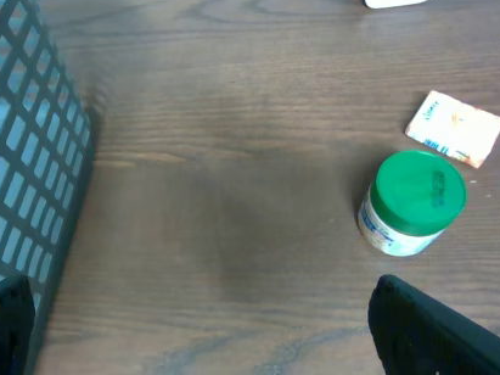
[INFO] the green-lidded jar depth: 30.3 centimeters
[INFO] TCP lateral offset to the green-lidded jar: 16.5 centimeters to the right
